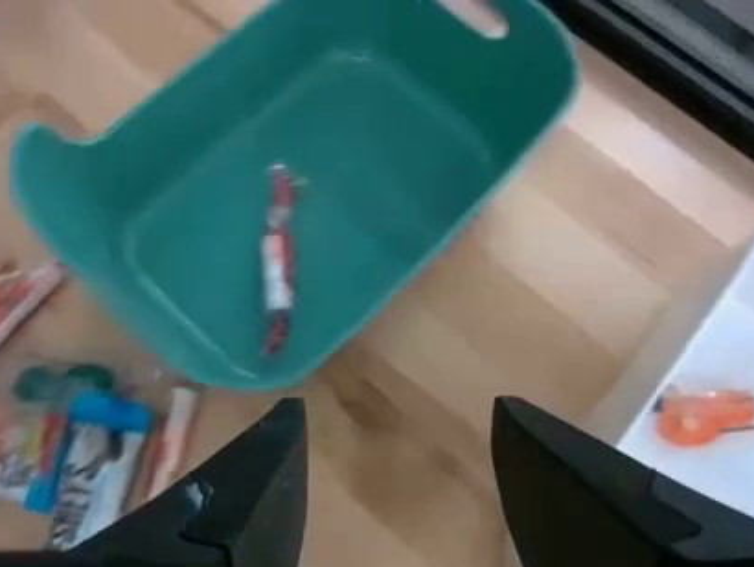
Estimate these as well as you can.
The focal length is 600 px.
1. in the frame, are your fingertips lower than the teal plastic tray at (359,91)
yes
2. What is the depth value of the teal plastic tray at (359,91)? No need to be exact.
about 317 mm
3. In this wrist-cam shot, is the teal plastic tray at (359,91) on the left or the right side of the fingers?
left
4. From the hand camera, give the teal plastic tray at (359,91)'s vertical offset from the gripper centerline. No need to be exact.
60 mm up
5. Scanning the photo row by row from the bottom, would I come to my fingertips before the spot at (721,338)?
yes
